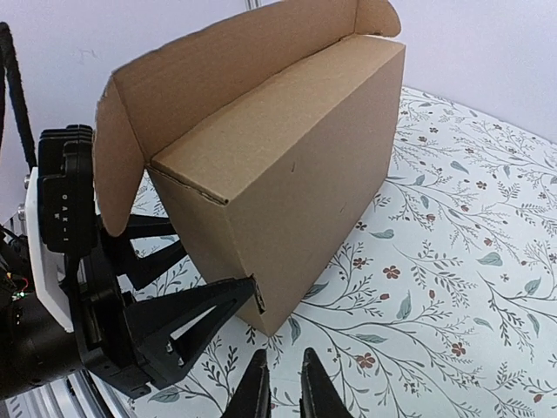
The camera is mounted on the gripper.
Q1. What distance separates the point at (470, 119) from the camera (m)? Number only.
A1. 0.457

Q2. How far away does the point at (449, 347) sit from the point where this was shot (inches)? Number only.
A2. 8.6

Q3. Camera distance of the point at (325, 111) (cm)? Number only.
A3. 16.2

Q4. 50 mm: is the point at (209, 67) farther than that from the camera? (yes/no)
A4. yes

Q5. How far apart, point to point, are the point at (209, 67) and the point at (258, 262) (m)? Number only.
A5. 0.111

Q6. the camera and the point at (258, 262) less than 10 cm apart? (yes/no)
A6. no

